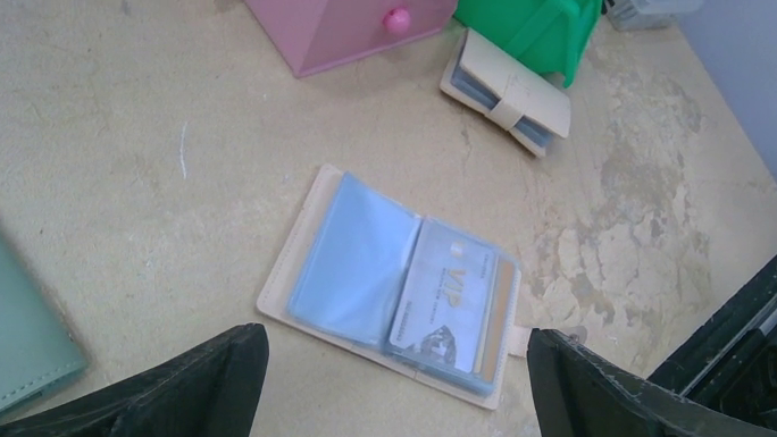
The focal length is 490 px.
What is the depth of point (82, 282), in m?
0.23
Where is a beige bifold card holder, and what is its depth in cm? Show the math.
Location: (389, 284)
Edge pixels: (373, 360), (440, 222)
Span in pixels = sqrt((440 - 373)^2 + (360 - 222)^2) = 153 px
Physical span ≈ 9.9 cm
Depth = focal length * physical span / span in pixels = 490 * 9.9 / 153 = 31.7 cm
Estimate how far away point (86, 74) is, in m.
0.27
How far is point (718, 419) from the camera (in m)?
0.08
